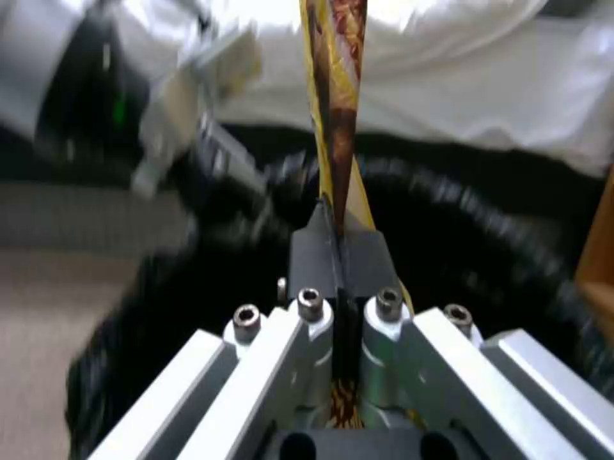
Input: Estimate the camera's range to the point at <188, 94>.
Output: approx. 18.3cm
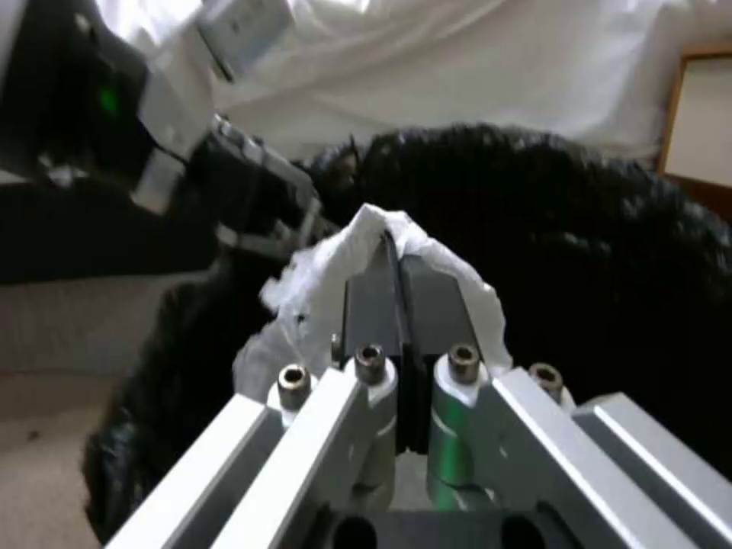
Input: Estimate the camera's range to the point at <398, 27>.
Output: approx. 53.7cm
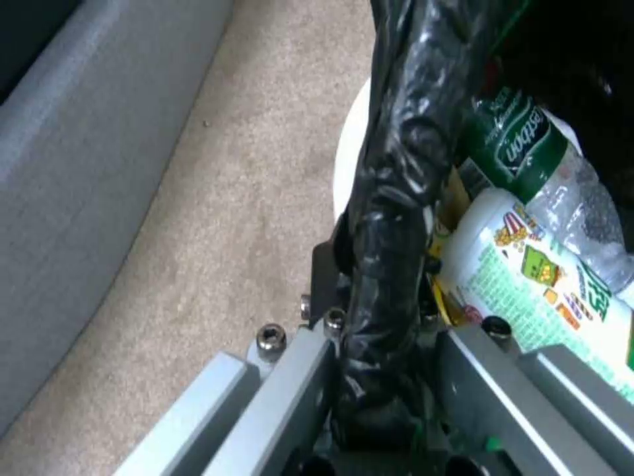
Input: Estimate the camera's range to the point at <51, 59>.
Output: approx. 33.1cm
